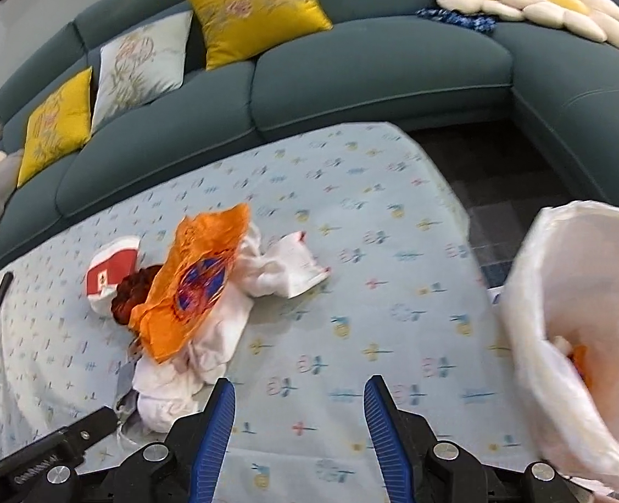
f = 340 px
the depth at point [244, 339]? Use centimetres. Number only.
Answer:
28.6
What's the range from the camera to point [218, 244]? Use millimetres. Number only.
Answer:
297
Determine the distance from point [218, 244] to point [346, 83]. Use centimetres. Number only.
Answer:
62.1
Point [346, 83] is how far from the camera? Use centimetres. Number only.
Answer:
74.3
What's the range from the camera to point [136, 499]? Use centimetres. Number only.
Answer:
5.2
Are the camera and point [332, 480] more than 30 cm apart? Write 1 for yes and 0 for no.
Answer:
0
